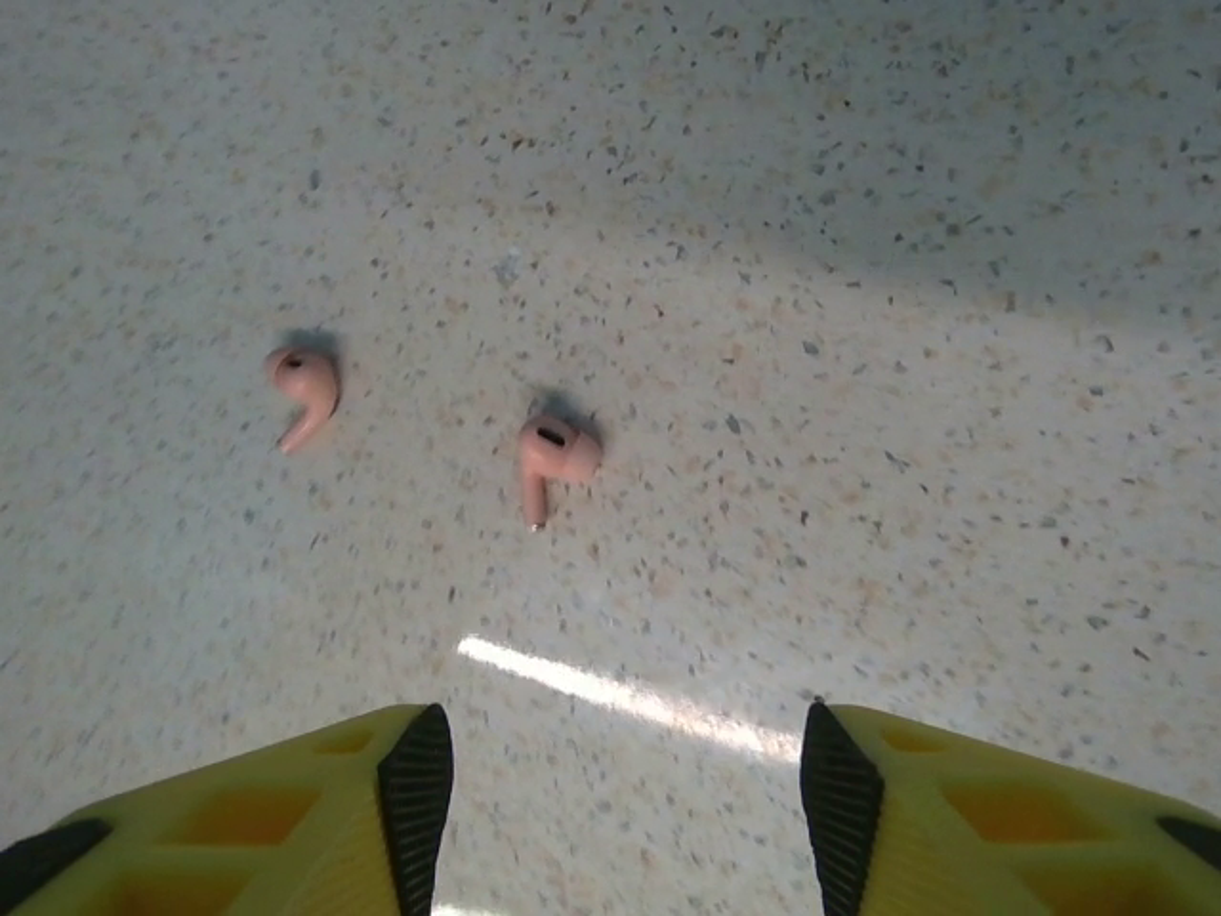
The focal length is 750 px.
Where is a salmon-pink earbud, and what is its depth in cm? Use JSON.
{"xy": [302, 373], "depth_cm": 20.6}
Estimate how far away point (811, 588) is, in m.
0.192
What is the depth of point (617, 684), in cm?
21.1
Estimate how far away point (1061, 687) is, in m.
0.179
